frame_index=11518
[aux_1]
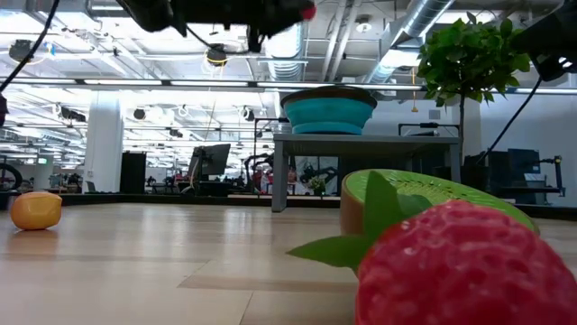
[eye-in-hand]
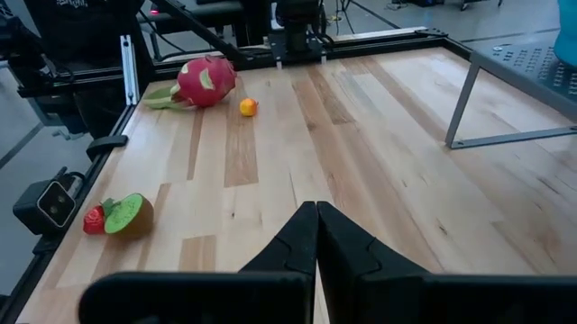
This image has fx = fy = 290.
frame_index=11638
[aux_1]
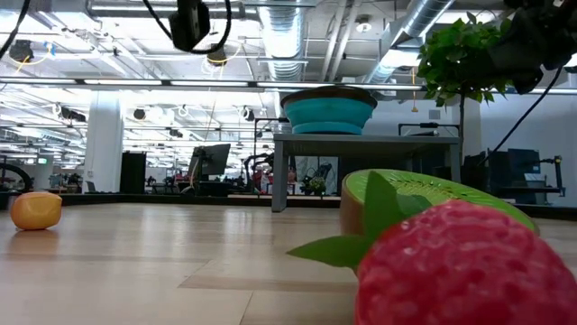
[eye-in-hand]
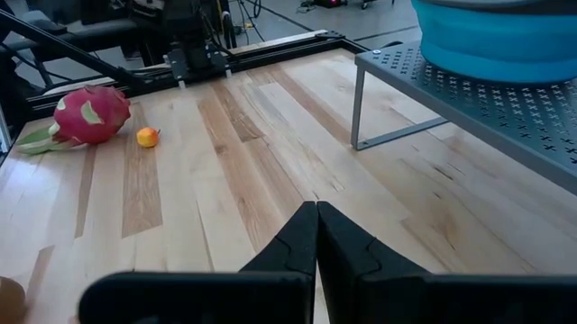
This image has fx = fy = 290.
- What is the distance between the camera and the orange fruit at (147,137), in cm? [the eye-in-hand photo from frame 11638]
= 46.4
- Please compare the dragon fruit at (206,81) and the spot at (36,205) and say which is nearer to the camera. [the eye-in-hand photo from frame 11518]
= spot at (36,205)
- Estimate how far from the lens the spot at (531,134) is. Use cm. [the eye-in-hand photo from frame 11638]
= 20.2
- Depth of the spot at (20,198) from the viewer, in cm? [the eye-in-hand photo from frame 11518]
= 31.5
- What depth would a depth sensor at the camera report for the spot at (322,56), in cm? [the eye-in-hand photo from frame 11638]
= 74.2
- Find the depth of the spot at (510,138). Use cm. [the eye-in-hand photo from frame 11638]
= 20.0
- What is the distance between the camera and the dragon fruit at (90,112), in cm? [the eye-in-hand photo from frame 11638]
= 45.0
